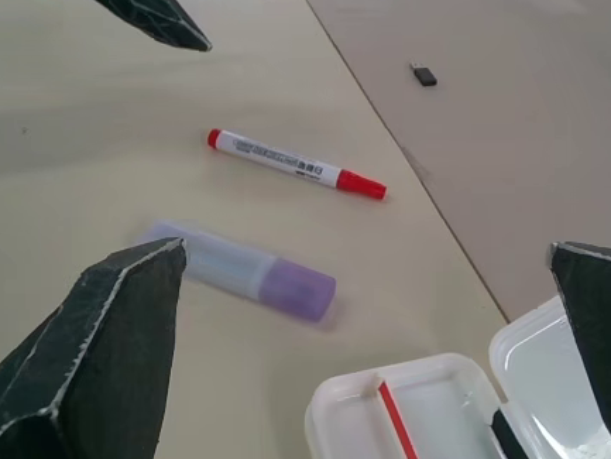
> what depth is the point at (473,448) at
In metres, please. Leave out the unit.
0.249
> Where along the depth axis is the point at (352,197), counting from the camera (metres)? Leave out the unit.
0.362
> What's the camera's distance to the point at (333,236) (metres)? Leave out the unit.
0.336
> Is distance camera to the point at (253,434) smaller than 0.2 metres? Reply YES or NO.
NO
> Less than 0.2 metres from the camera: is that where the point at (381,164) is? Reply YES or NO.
NO
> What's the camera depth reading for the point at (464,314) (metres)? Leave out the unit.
0.302
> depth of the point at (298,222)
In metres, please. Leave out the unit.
0.343
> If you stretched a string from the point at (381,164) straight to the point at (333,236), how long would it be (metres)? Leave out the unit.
0.080
